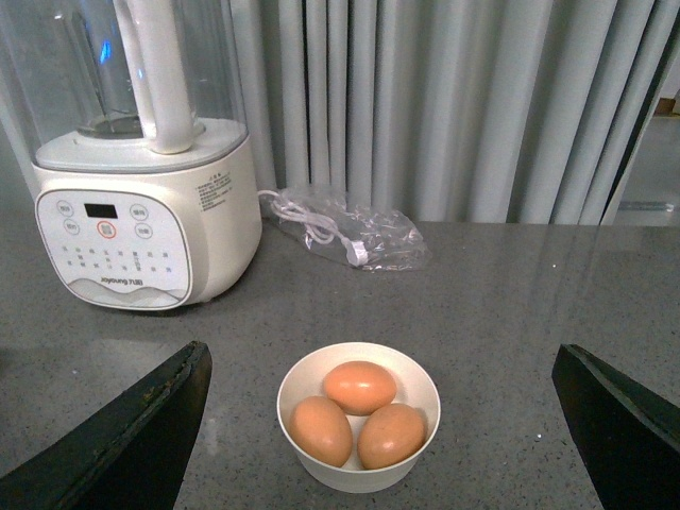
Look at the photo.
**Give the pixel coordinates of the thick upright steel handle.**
not in frame

